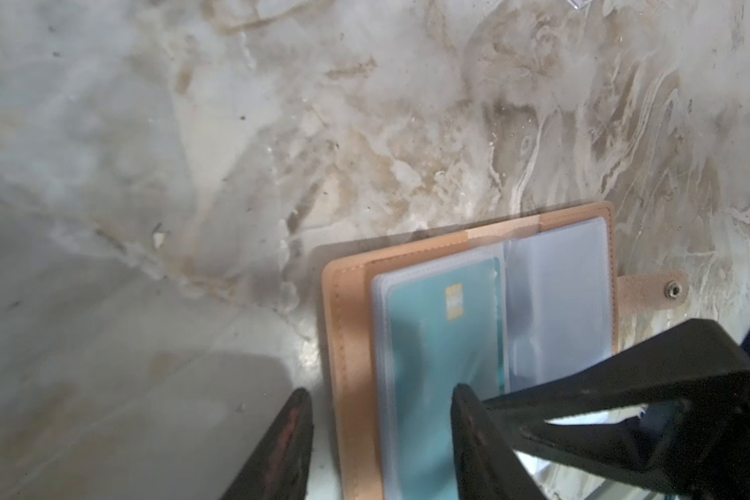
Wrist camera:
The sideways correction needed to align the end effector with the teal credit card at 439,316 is 0.8 in right.
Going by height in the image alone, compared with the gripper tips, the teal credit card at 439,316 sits higher.
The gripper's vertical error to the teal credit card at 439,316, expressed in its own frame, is 0.3 in up.
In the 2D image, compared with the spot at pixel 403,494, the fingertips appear higher.
